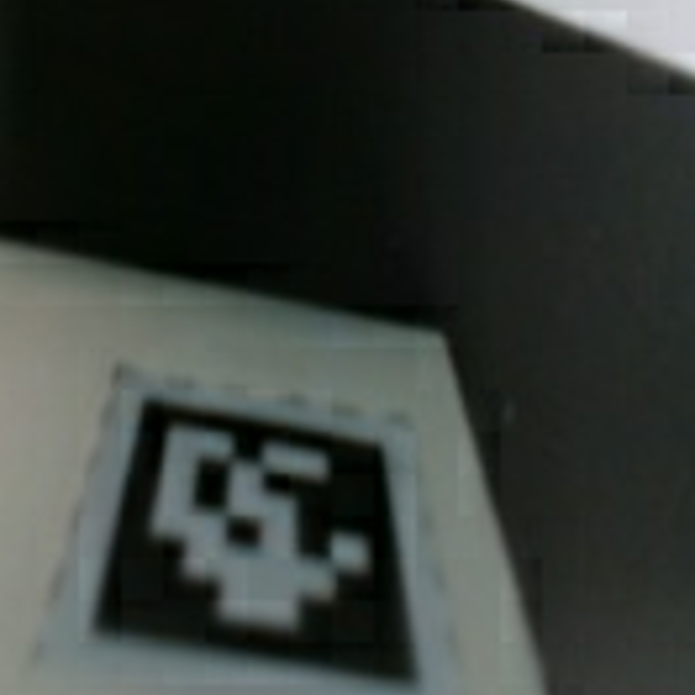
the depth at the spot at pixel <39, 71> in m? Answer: Around 0.080 meters.
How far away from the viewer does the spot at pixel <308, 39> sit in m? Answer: Around 0.081 meters.
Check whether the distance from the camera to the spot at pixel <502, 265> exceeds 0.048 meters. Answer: Yes.
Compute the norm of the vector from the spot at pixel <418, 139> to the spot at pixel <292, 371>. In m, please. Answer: Around 0.018 meters.
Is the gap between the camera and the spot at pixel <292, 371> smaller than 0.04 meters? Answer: No.
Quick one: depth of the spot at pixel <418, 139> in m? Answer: Around 0.084 meters.
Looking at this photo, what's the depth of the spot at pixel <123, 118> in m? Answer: Around 0.081 meters.
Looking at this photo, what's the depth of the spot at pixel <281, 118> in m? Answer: Around 0.082 meters.
